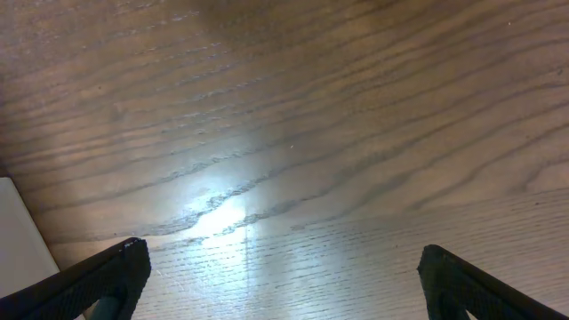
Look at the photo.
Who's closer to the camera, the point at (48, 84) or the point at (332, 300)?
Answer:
The point at (48, 84)
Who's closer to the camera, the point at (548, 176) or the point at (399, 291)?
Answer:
The point at (548, 176)
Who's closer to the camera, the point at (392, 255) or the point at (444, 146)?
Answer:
The point at (444, 146)
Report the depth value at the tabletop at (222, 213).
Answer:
19.8 cm
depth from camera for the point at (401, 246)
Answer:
20.6 cm
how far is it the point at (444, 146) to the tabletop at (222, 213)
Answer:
15.0 cm
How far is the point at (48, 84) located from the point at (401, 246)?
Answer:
25.0 cm
